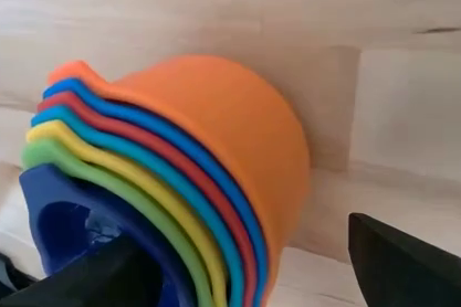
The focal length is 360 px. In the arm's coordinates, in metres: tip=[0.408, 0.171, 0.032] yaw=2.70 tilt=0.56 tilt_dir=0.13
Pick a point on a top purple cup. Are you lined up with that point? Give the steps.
Top purple cup: at (66, 224)
Going straight down, the gripper lands at: (261, 227)
Error right in the picture ≈ -0.049 m
Error up in the picture ≈ 0.005 m
Picture right, in the arm's axes = (cos(yaw), sin(yaw)) = (cos(2.70), sin(2.70)) = (-0.904, 0.427)
Picture up, in the arm's axes = (-sin(yaw), cos(yaw)) = (-0.427, -0.904)
Move = error right · picture right + error up · picture up = -0.049 · (-0.904, 0.427) + 0.005 · (-0.427, -0.904) = (0.042, -0.025) m
Goal = tip + move = (0.408, 0.171) + (0.042, -0.025) = (0.450, 0.146) m
Distance to move = √(0.042² + (-0.025)²) = 0.049 m
Lined up (within 0.02 m)? 0.049 ≥ 0.02, so no
